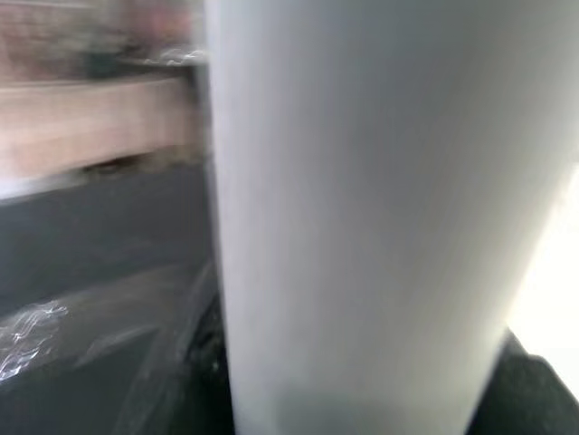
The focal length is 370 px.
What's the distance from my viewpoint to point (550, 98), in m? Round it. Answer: Close to 0.04 m.
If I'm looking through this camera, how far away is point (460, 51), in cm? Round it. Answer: About 3 cm from the camera.
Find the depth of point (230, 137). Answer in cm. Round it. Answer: I'd estimate 4 cm.
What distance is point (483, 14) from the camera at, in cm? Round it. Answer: Looks like 3 cm.
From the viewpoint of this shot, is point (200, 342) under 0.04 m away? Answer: No
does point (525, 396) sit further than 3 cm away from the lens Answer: Yes
